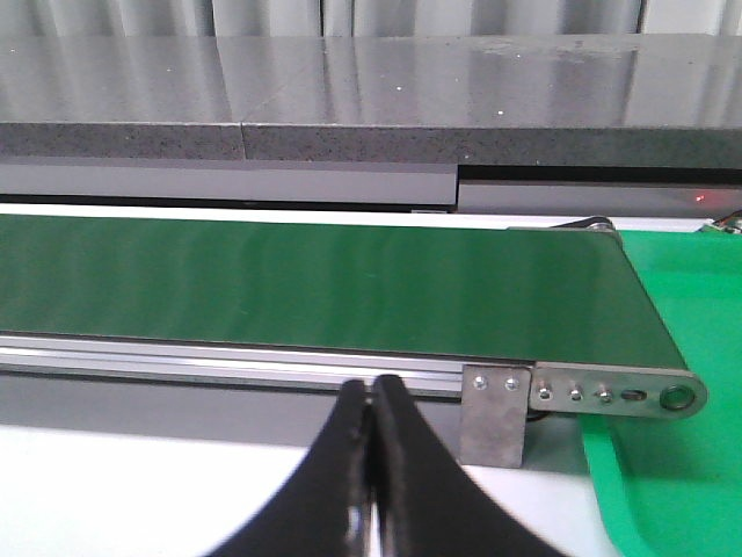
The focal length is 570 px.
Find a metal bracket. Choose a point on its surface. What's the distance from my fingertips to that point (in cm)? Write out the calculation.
Where the fingertips would meet: at (382, 421), depth ≈ 11.7 cm
Metal bracket: at (497, 411), depth ≈ 29.6 cm
Forward = object depth - fingertip depth = 29.6 - 11.7 = 17.9 cm
Right of the fingertips ≈ 6.4 cm
Down from the fingertips ≈ 4.3 cm
Distance = √(forward² + right² + down²) = √(17.9² + 6.4² + 4.3²) = 19.5 cm
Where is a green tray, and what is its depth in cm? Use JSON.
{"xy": [684, 465], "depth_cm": 30.8}
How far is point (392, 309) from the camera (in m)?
0.328
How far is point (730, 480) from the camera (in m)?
0.299
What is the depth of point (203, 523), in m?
0.290
